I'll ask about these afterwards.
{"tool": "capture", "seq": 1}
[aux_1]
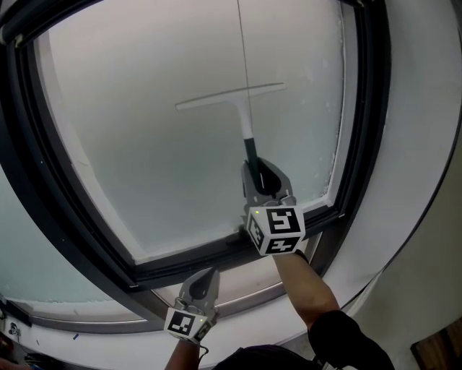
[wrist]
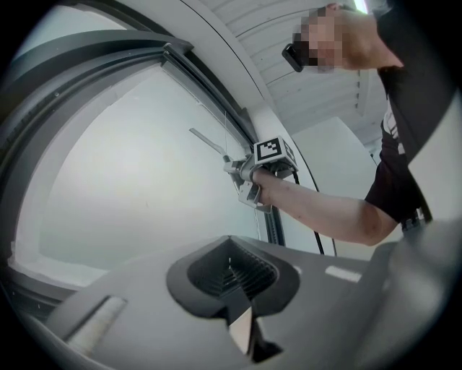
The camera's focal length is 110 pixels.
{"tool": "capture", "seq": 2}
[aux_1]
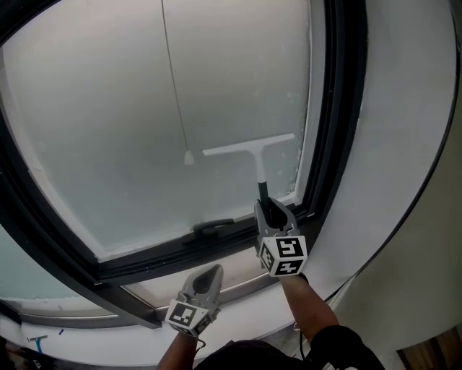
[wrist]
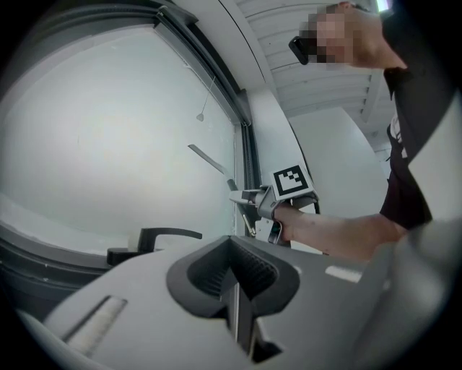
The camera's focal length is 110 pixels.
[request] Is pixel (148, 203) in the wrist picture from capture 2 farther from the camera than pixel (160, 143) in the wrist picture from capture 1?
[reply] no
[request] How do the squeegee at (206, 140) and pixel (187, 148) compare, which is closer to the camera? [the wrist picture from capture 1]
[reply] pixel (187, 148)
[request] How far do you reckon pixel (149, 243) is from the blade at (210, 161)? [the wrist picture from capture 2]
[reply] 0.300 m
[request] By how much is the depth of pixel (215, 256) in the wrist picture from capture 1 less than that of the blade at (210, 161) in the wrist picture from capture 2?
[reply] 0.289 m
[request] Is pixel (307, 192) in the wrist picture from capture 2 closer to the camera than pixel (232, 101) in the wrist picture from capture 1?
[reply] yes
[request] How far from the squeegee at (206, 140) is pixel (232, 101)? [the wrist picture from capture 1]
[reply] 0.976 m
